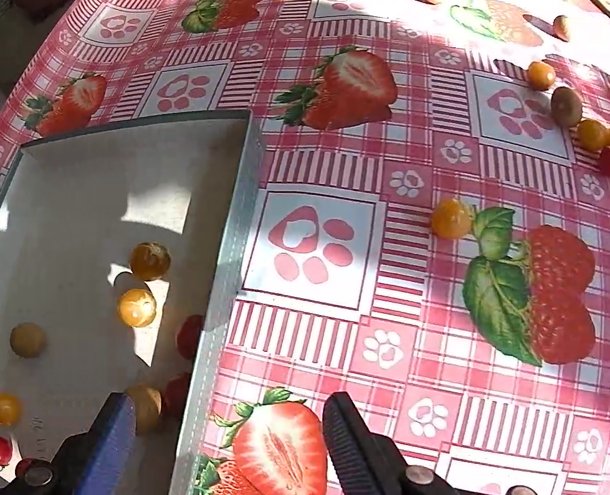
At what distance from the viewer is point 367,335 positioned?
0.609ft

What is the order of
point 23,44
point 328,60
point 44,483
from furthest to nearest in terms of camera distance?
point 23,44 > point 328,60 > point 44,483

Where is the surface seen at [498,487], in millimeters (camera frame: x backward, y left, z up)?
(-144, -102, -109)

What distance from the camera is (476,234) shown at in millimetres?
197

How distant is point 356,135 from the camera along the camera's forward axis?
23.4cm

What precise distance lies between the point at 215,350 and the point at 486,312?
0.14 m

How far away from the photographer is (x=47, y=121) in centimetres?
29.4

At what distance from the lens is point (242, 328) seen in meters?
0.20

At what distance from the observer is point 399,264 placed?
0.20 m

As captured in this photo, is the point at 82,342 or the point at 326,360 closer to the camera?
the point at 326,360

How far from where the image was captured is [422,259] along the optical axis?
197mm

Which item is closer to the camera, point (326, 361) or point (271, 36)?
point (326, 361)

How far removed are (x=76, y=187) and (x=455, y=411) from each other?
0.30 metres

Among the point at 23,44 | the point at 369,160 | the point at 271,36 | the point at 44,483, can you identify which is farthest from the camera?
the point at 23,44

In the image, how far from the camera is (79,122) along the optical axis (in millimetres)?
299

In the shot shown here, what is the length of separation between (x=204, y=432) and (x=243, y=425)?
2.1cm

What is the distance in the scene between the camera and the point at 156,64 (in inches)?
12.20

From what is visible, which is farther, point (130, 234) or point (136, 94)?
point (136, 94)

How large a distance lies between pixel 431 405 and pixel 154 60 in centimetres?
35.2

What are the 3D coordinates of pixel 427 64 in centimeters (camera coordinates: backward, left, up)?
(-25.2, -9.6, 13.6)

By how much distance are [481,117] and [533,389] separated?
166mm

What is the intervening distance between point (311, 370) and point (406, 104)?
0.18 meters

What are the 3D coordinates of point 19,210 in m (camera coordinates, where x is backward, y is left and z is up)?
(-0.254, 0.233, 0.040)
